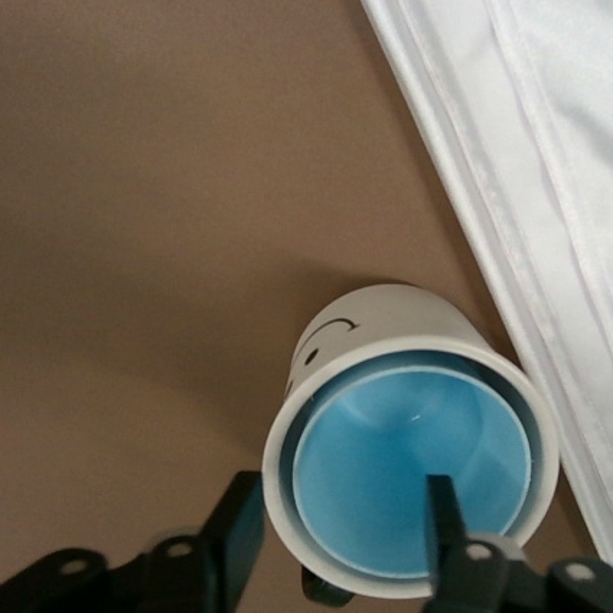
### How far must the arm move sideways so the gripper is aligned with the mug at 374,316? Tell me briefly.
0.9 cm right, more or less.

